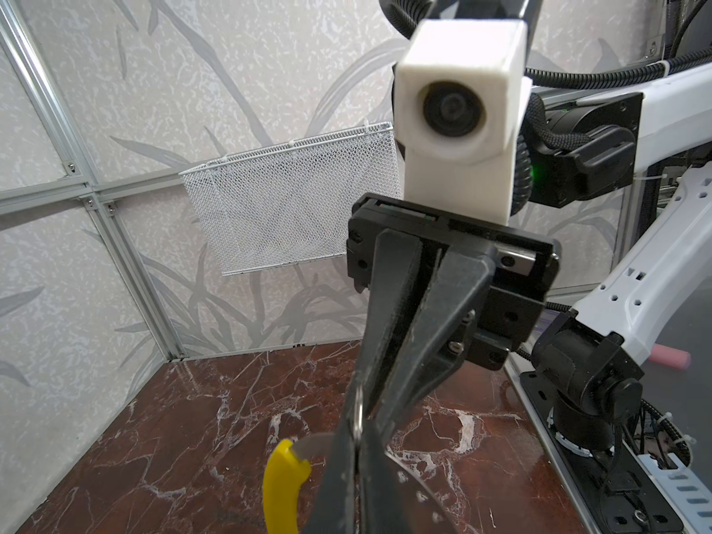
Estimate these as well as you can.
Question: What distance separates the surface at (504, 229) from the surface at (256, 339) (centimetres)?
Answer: 70.7

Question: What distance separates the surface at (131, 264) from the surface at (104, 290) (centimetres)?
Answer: 6.7

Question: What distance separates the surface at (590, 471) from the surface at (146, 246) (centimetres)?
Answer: 83.3

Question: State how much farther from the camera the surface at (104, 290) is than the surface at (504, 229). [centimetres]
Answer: 48.4

